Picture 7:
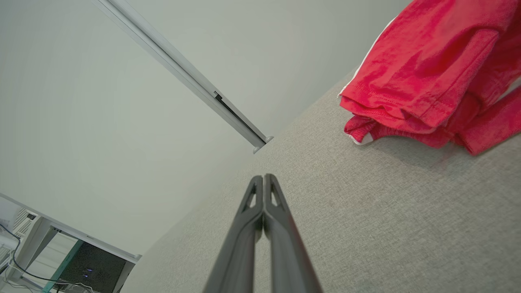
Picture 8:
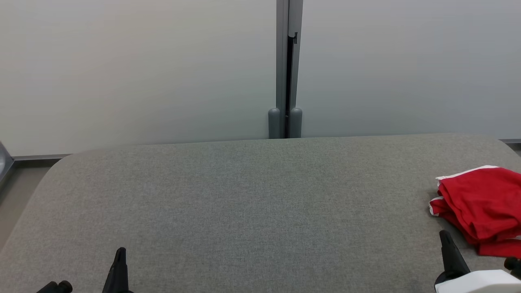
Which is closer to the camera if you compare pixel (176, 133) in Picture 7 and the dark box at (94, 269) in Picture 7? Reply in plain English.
Going with pixel (176, 133) in Picture 7.
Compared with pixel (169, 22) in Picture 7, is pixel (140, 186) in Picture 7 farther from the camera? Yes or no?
Yes.
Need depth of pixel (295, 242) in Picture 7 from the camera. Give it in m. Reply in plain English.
Maybe 0.07 m.
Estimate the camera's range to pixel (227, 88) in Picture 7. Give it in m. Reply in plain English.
0.70 m.
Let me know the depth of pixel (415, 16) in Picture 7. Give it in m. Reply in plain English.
About 0.19 m from the camera.
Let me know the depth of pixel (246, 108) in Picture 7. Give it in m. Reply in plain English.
About 0.75 m.
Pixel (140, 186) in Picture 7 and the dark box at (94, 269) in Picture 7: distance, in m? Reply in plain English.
About 1.61 m.
